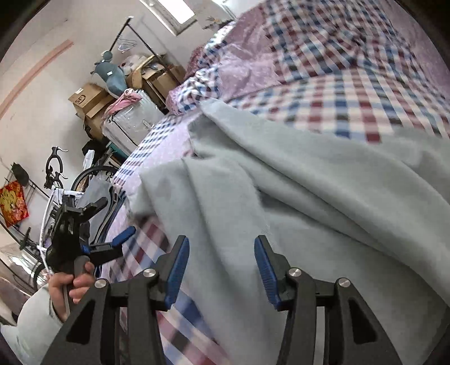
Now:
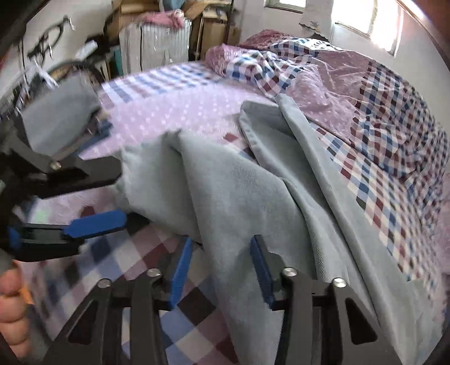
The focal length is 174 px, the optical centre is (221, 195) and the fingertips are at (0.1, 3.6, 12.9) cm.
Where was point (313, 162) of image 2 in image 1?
[234, 136]
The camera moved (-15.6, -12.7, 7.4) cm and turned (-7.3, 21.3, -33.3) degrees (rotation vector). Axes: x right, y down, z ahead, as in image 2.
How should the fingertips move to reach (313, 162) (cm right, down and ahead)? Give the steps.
Match in image 1: (234, 136)
Lens distortion: too large to triangulate
Depth ~ 22.4 cm
Right of the camera ~ 13.3 cm
Down from the camera ~ -4.7 cm
From the fingertips = (right, down, depth) - fingertips = (13.3, -4.7, 22.4) - (0.1, 3.6, 12.9) = (13.2, -8.3, 9.5) cm
If I closed now, would that point be between the fingertips? no
